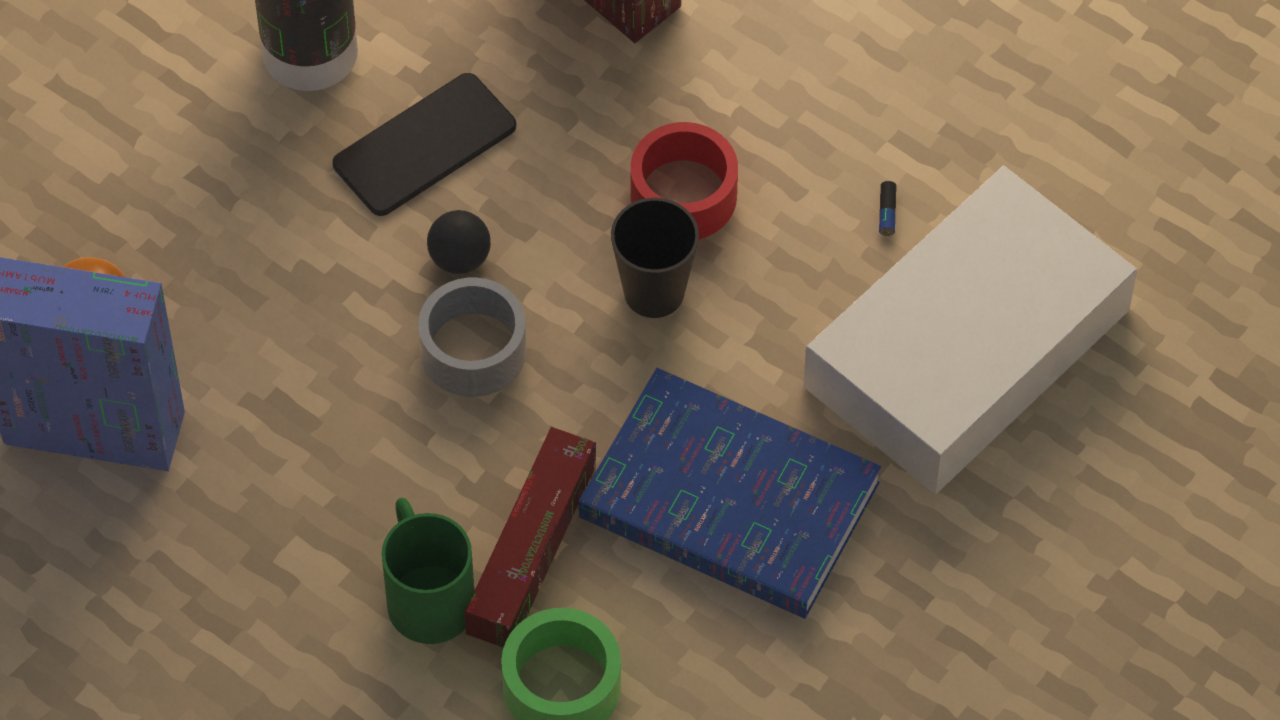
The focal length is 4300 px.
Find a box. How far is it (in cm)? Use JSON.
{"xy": [87, 365], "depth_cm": 358.5}
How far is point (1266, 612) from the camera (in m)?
3.659
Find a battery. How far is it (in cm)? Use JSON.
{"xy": [887, 208], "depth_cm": 384.5}
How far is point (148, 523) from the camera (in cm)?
370.0
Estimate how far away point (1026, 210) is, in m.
3.777
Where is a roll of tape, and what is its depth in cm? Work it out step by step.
Position in the image: (561, 634)
Endpoints: (502, 664), (620, 664)
Span in the image = 620 − 502 = 118 px
Real span ≈ 9.8 cm
Depth = focal length × real span ÷ span in the image = 4300 × 9.8 ÷ 118 = 357.1 cm
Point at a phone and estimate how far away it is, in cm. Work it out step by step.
Position in the image: (424, 144)
Endpoints: (352, 190), (496, 98)
Span in the image = √((496 − 352)² + (190 − 98)²) = 171 px
Real span ≈ 16.1 cm
Depth = focal length × real span ÷ span in the image = 4300 × 16.1 ÷ 171 = 404.9 cm
